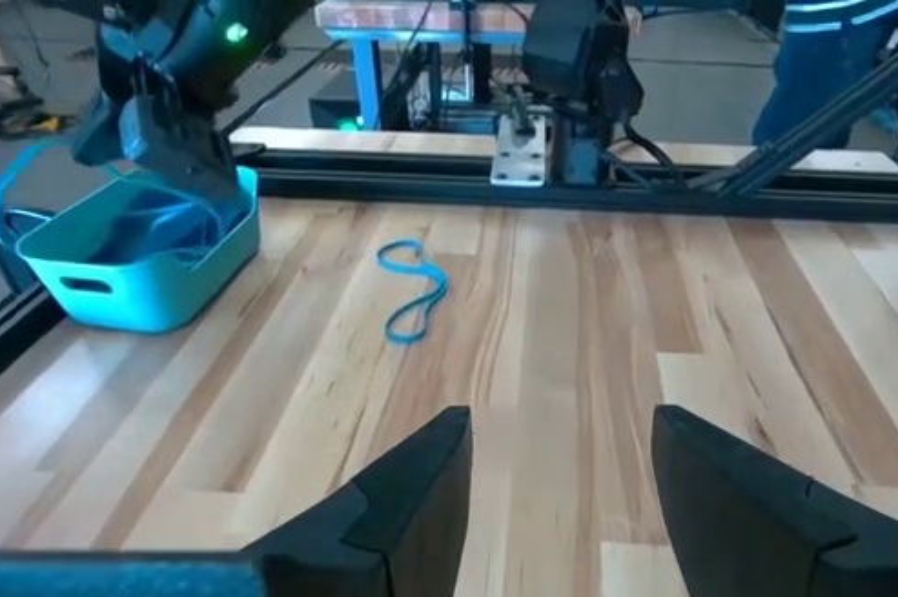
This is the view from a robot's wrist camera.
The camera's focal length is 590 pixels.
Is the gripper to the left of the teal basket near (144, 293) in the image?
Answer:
nope
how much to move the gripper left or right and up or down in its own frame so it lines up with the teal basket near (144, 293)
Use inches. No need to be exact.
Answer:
10 to the left, then 2 down
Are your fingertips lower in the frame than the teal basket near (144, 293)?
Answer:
yep
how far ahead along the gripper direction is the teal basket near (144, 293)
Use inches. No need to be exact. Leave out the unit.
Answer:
10
